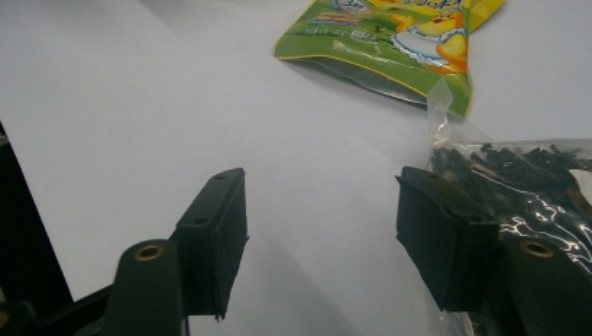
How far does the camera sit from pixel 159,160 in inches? 7.1 inches
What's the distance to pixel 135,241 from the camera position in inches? 6.0 inches
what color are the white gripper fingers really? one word Black
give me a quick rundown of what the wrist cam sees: Two black gripper fingers reach in from the bottom over a plain white surface. A colorful printed snack-style packet lies at the top, partly cut off by the frame. On the right, partly behind a finger, is a clear plastic bag of dark, dried-looking bits.
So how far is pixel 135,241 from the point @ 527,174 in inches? 7.4 inches
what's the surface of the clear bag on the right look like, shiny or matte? Shiny, with bright glare streaks
